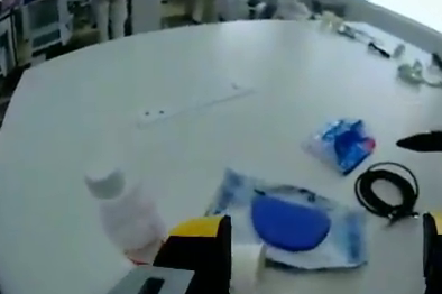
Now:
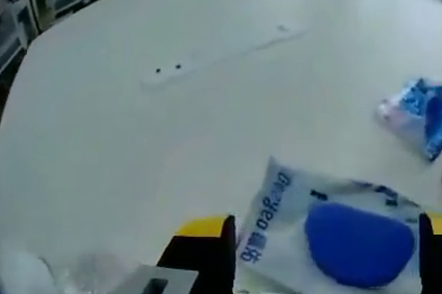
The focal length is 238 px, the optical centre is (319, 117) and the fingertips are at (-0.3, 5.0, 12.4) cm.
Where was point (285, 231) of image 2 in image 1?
[237, 213]
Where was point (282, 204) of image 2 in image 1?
[235, 196]
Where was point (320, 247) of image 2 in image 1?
[261, 224]
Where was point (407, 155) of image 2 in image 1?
[325, 170]
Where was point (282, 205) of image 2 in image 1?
[235, 197]
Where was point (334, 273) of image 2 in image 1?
[272, 241]
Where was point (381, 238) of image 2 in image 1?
[305, 220]
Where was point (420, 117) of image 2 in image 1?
[332, 143]
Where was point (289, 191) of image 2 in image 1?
[240, 188]
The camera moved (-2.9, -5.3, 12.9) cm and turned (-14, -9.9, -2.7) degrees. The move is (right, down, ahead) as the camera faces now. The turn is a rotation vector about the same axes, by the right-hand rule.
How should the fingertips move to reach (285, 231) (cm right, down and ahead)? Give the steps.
Same point in image 1: (237, 213)
Lens distortion: large, but it has little effect on this depth
With the camera's turn undone = (237, 213) rotated by (14, 9.9, 2.7) degrees = (282, 145)
Disparity in y = 145 − 231 = -86 px
Pixels from centre = 145 − 117 = 28 px
Depth = (focal length × move down − pixels from centre × move ahead) / disparity = (238 × (-5.3) − 28 × 12.9) / (-86) = (-1261.4 − 361.2) / (-86) = -1622.6 / (-86) = 18.9 cm
Right of the camera ≈ -3.0 cm
Down from the camera ≈ 10.0 cm
From the fingertips = (right, down, depth) − fingertips = (-3.0, 10.0, 18.9) − (-0.3, 5.0, 12.4) = (-2.7, 5.0, 6.5) cm
Between the fingers? no
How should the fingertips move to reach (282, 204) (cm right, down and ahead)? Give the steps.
Same point in image 1: (235, 196)
Lens distortion: large, but it has little effect on this depth
With the camera's turn undone = (235, 196) rotated by (14, 9.9, 2.7) degrees = (280, 130)
Disparity in y = 130 − 204 = -74 px
Pixels from centre = 130 − 117 = 13 px
Depth = (focal length × move down − pixels from centre × move ahead) / disparity = (238 × (-5.3) − 13 × 12.9) / (-74) = (-1261.4 − 167.7) / (-74) = -1429.1 / (-74) = 19.3 cm
Right of the camera ≈ -3.2 cm
Down from the camera ≈ 7.5 cm
From the fingertips = (right, down, depth) − fingertips = (-3.2, 7.5, 19.3) − (-0.3, 5.0, 12.4) = (-2.9, 2.5, 6.9) cm
Between the fingers? no
